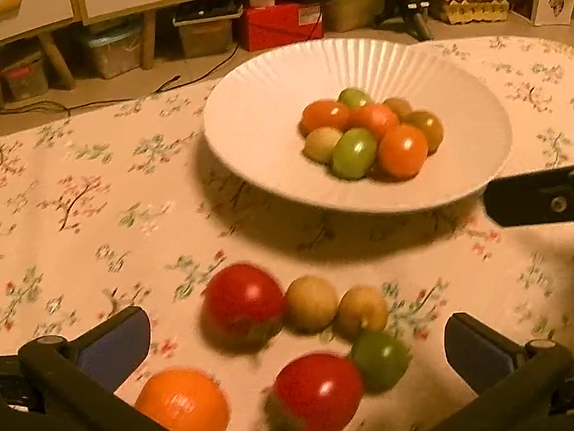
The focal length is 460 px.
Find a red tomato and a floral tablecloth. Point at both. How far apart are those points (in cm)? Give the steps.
Red tomato: at (244, 302), depth ~ 20.8 cm
Floral tablecloth: at (4, 216), depth ~ 28.7 cm
Difference across the image ~ 19.4 cm
Depth difference = 28.7 - 20.8 = 7.9 cm
Straight-line distance = sqrt(difference across the image**2 + depth difference**2) = sqrt(19.4**2 + 7.9**2) = 20.9 cm
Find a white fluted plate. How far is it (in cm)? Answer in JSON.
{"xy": [248, 150], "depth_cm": 29.0}
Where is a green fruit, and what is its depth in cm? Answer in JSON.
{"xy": [380, 358], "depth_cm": 19.4}
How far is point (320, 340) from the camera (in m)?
0.224
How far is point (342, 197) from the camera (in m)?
0.262
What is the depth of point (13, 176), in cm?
32.3
